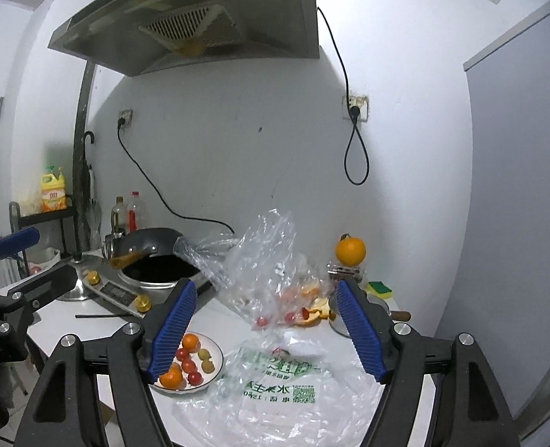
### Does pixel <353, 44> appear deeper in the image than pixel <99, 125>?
no

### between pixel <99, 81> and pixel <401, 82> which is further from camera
Pixel <99, 81>, it's more distant.

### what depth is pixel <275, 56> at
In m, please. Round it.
Its depth is about 0.73 meters.

